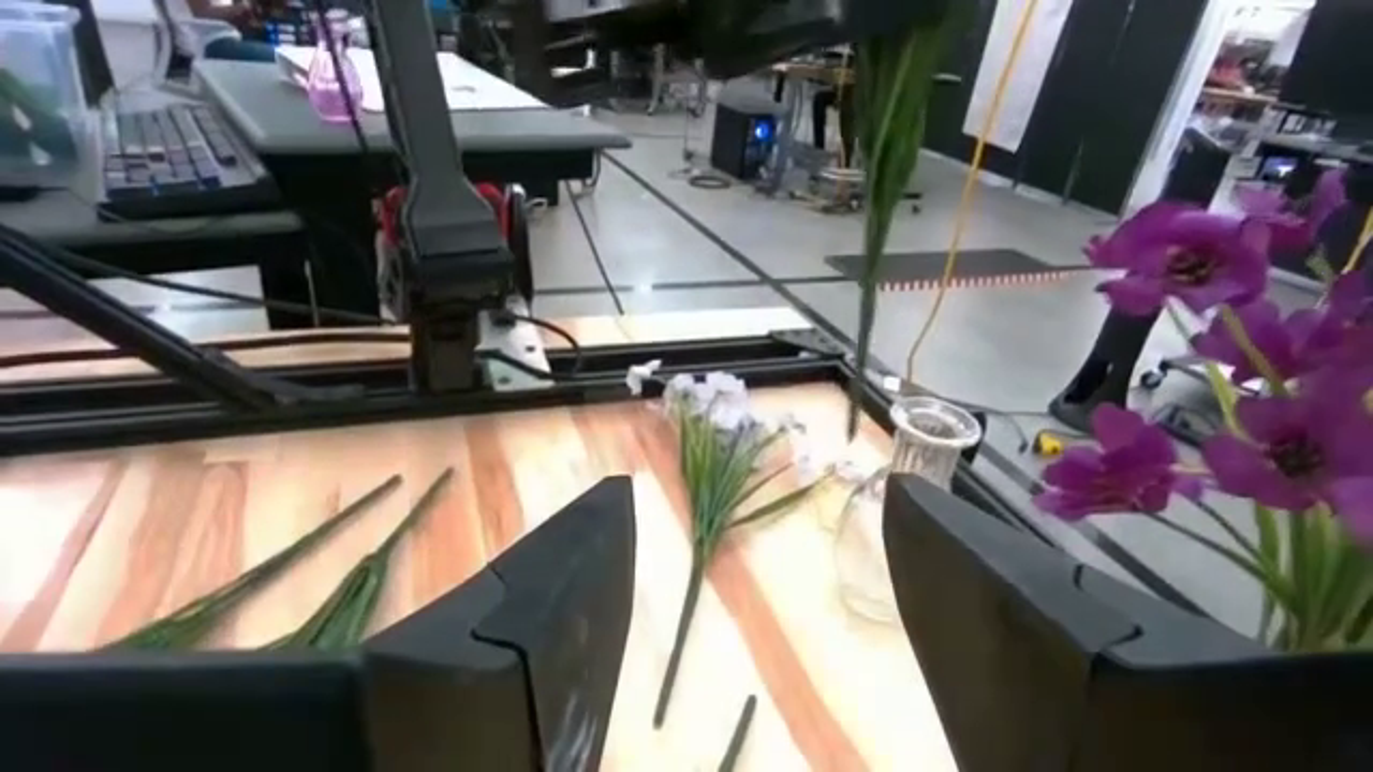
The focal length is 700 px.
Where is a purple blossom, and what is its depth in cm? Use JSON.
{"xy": [1189, 254], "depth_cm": 15.0}
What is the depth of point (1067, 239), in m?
4.621
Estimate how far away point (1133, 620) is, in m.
0.062
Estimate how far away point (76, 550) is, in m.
0.405
